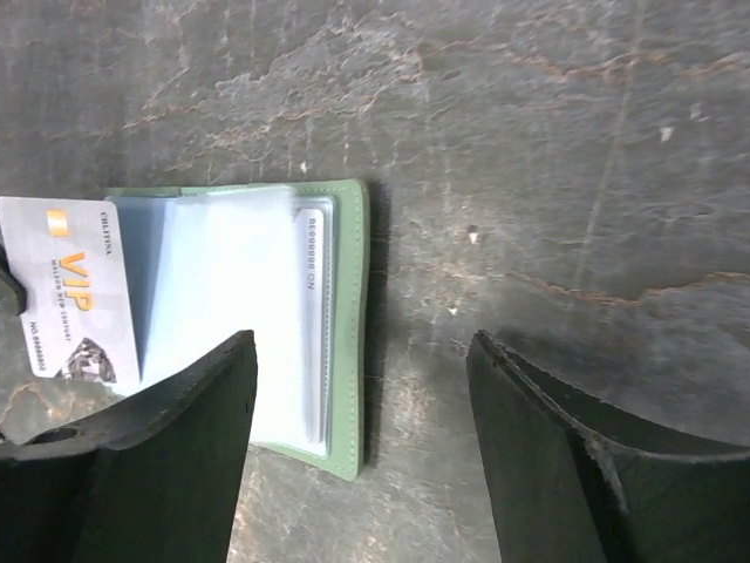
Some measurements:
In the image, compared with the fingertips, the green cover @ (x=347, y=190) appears higher.
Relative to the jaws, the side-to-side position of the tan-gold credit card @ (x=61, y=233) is 13cm to the left.
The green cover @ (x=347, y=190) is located 5cm from the end effector's fingertips.
